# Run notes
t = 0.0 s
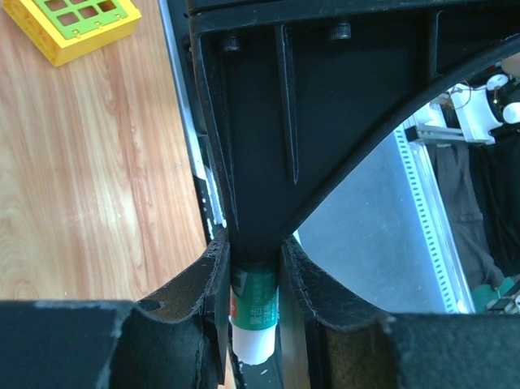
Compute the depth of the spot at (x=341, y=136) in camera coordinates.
105 millimetres from the camera.
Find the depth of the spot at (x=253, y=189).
Approximately 116 millimetres.
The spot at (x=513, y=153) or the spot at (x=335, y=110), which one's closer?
The spot at (x=335, y=110) is the nearer one.
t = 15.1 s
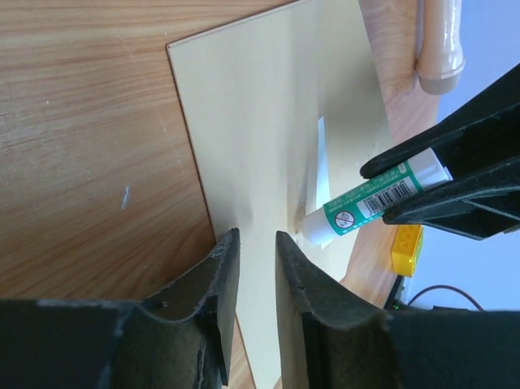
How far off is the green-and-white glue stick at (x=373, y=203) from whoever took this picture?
It's roughly 170 millimetres from the lens.
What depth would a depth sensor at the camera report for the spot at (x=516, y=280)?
Approximately 794 millimetres.
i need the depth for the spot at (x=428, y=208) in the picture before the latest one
Approximately 707 millimetres.
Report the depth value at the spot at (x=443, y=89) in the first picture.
91 millimetres or so.
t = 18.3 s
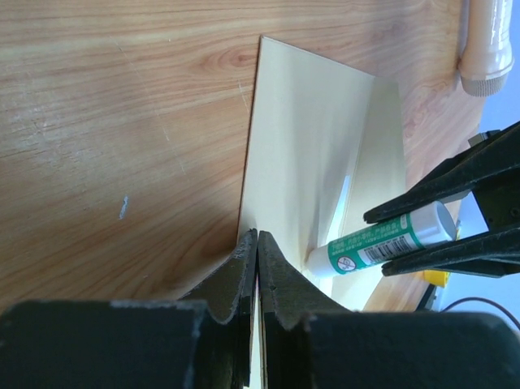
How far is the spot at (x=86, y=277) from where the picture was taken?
It's 97 millimetres away.
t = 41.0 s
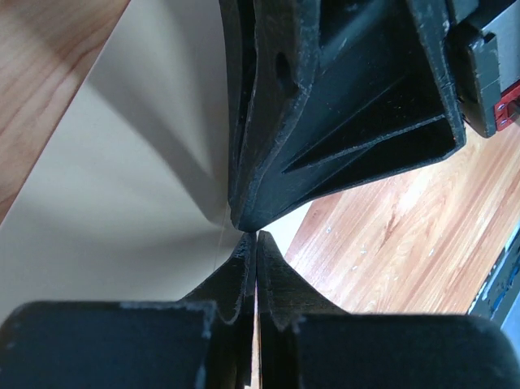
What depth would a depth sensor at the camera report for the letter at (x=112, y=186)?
114 millimetres.
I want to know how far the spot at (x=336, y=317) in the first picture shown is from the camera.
66 millimetres.
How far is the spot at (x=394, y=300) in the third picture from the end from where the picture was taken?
Maybe 632 millimetres.
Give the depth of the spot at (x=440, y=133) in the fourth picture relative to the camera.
Roughly 103 millimetres.
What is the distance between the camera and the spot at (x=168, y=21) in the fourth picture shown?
112 millimetres or so.
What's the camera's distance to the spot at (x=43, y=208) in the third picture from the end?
83 millimetres or so.
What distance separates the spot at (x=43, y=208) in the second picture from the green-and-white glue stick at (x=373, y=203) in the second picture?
I'd say 137 millimetres.
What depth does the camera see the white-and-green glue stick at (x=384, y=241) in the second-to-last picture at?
The white-and-green glue stick at (x=384, y=241) in the second-to-last picture sits about 164 millimetres away.
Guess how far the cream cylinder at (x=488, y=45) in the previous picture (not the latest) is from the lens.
It's roughly 339 millimetres from the lens.
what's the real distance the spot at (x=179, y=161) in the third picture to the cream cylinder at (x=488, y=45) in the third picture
approx 362 millimetres
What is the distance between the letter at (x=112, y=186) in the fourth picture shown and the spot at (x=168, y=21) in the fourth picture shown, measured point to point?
~56 millimetres
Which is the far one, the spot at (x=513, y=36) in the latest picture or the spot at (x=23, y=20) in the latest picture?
It's the spot at (x=23, y=20) in the latest picture.
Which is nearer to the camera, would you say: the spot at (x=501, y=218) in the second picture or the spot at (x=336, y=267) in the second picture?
The spot at (x=501, y=218) in the second picture, by the look of it.
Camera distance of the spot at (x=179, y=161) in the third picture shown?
The camera is 113 millimetres from the spot at (x=179, y=161) in the third picture shown.
